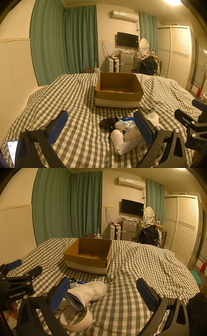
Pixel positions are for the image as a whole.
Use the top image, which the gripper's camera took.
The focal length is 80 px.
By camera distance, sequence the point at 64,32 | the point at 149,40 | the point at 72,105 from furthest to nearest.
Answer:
the point at 149,40
the point at 64,32
the point at 72,105

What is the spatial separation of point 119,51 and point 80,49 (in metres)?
1.115

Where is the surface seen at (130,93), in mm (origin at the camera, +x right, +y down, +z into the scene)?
(129, 24, 318)

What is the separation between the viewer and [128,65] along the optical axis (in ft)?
6.609

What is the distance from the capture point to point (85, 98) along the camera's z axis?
403mm

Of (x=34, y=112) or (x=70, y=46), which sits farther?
(x=70, y=46)

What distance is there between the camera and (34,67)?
0.650m

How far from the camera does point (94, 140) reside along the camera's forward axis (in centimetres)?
19.2

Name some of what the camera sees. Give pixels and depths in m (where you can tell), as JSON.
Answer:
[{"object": "phone", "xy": [12, 150]}, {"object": "small fridge", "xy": [126, 62], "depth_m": 1.973}, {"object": "white tube", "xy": [129, 146], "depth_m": 0.153}, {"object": "slatted wardrobe", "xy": [177, 54]}, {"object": "tissue pack", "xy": [124, 123], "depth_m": 0.240}, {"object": "black pouch", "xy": [108, 123], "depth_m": 0.262}]

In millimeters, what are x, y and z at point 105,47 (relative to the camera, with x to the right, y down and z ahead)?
(153, -1178, 2104)

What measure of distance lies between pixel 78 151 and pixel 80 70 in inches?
96.00

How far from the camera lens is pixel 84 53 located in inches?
86.48

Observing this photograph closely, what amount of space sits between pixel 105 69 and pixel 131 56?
2.824 ft

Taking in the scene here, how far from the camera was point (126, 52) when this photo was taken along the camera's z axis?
1894 millimetres

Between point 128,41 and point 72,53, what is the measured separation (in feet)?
5.558

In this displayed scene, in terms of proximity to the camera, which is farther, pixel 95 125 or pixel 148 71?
pixel 148 71

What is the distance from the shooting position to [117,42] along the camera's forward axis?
6.634ft

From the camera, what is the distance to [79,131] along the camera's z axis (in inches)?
7.68
